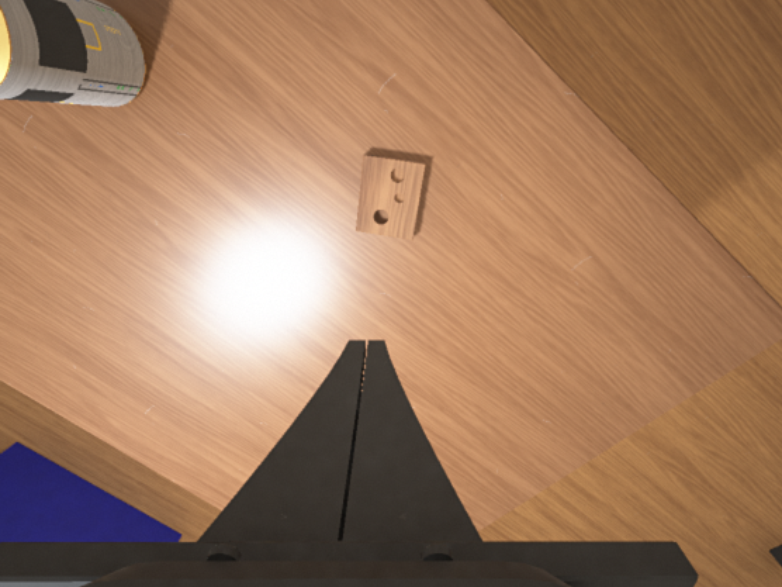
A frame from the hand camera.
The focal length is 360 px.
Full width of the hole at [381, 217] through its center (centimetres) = 1.3 cm
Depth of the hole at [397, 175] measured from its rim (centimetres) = 0.4 cm
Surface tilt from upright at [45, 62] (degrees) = 0°
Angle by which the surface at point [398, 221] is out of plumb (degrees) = 90°
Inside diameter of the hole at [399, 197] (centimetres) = 0.9 cm
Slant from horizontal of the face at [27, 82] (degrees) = 90°
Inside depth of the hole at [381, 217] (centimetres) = 0.7 cm
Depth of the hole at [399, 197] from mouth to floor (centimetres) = 0.3 cm
